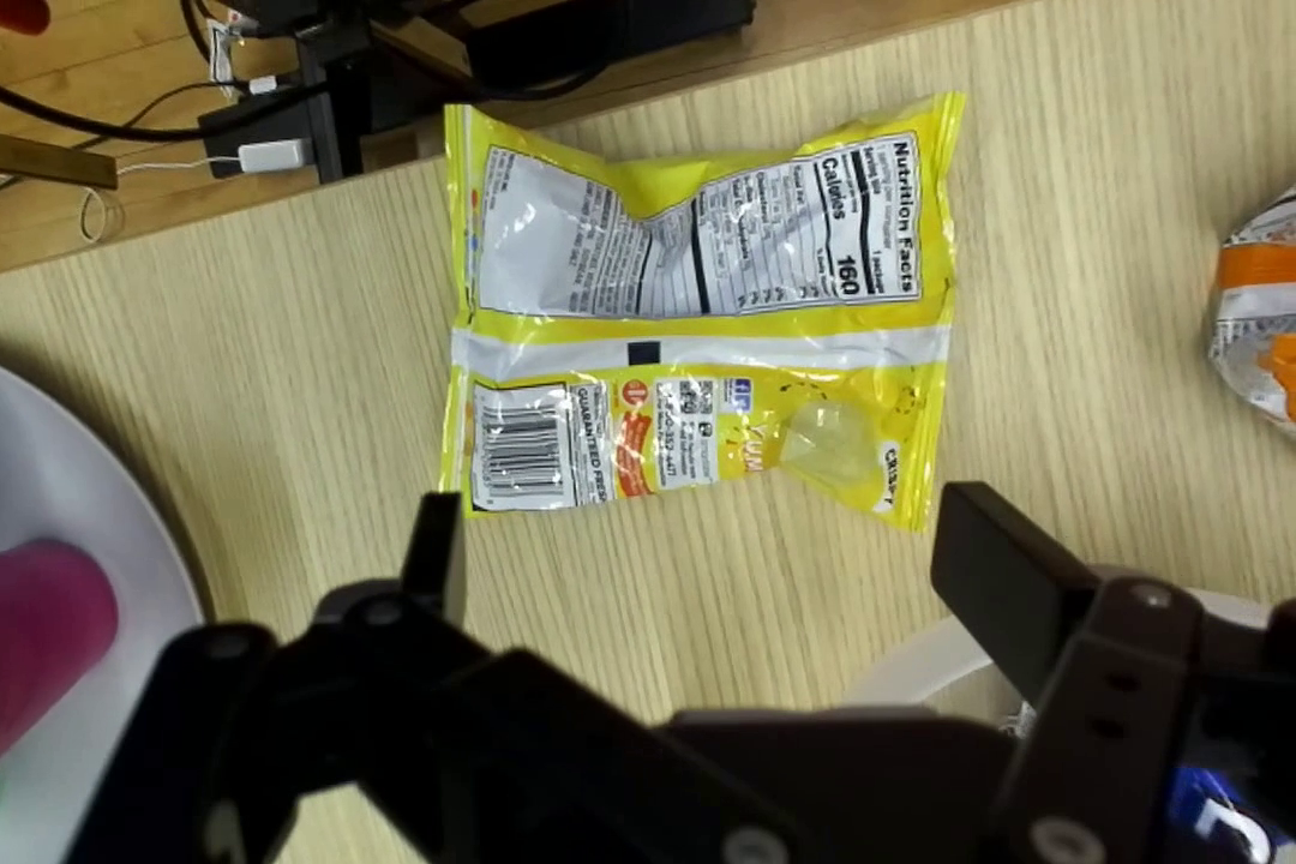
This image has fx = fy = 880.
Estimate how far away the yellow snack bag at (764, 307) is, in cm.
26.3
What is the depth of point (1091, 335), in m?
0.273
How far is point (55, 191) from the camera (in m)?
1.094
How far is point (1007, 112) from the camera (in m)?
0.266
